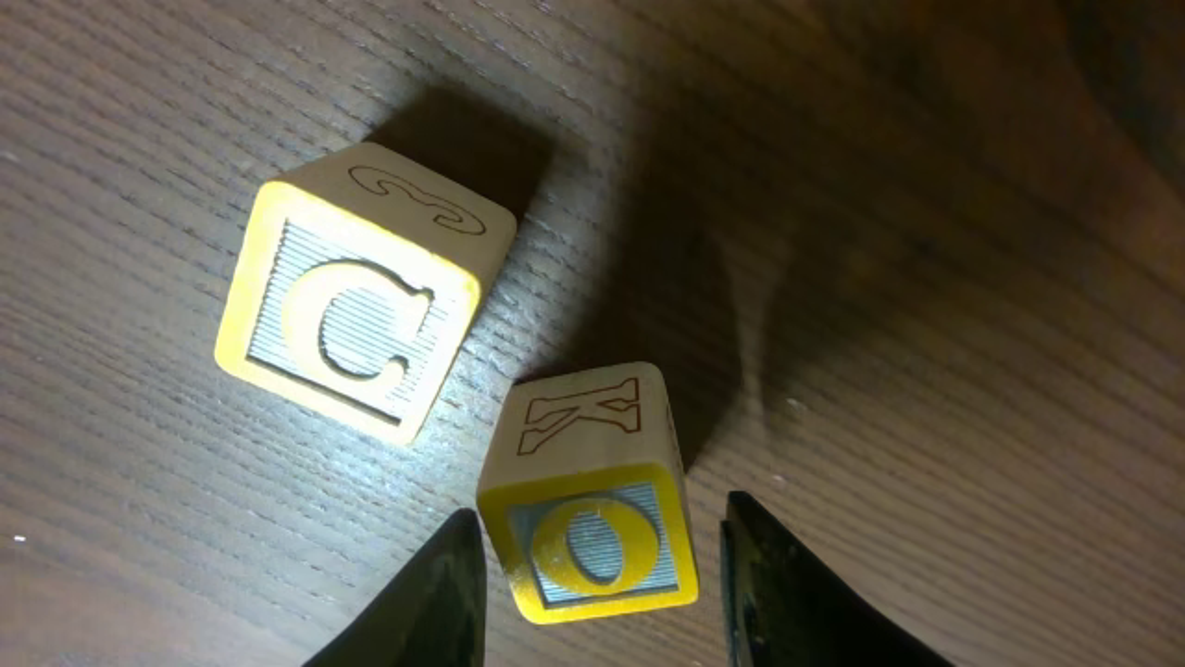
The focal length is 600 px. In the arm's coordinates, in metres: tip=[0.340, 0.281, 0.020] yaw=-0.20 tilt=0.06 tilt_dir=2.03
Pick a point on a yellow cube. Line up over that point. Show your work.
Yellow cube: pixel (376, 243)
Where the gripper would land: (585, 551)
Error right in the picture ≈ -0.025 m
Error up in the picture ≈ 0.050 m
Picture right, in the arm's axes = (cos(yaw), sin(yaw)) = (cos(-0.20), sin(-0.20)) = (0.980, -0.199)
Picture up, in the arm's axes = (-sin(yaw), cos(yaw)) = (0.199, 0.980)
Move = error right × picture right + error up × picture up = -0.025 × (0.980, -0.199) + 0.050 × (0.199, 0.980) = (-0.015, 0.054) m
New position = tip + move = (0.340, 0.281) + (-0.015, 0.054) = (0.325, 0.335) m
Distance to move = √((-0.015)² + 0.054²) = 0.056 m
Lined up to begin with (within 0.02 m)? 0.056 ≥ 0.02, so no
